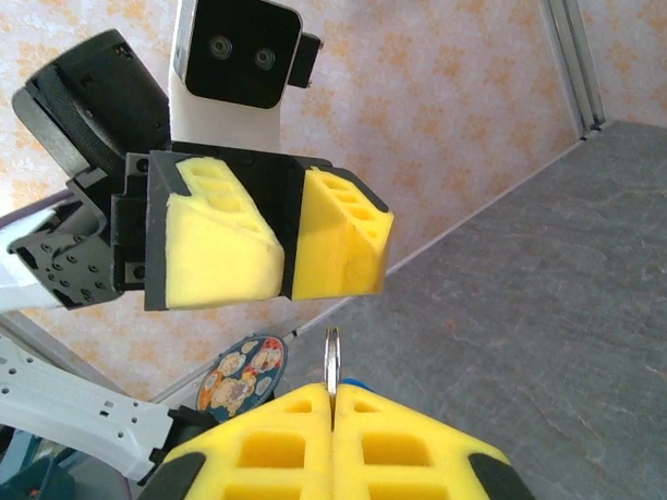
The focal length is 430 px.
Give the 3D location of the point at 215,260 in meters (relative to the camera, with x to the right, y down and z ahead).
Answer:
(-0.034, 0.003, 0.121)

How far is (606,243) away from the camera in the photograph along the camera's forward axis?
0.518 meters

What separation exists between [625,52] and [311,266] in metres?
0.700

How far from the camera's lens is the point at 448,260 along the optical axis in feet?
2.155

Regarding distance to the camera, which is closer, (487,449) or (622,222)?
(487,449)

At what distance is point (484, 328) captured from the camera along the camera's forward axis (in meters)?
0.523

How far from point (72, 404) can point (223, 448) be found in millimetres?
439

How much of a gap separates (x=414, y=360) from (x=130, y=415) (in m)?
0.333

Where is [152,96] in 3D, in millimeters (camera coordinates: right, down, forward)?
(-99, -84, 231)

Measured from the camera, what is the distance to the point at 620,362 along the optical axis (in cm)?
40.6

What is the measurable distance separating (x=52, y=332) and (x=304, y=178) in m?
0.721

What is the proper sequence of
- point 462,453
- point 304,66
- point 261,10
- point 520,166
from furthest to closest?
1. point 520,166
2. point 304,66
3. point 261,10
4. point 462,453

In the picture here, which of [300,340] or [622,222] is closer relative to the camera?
[622,222]

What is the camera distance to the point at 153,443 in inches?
16.97

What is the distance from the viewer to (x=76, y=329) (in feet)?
2.361

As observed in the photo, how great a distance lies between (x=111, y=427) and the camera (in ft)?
1.381

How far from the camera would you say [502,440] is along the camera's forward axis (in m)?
0.411

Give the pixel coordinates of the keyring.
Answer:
(331,364)
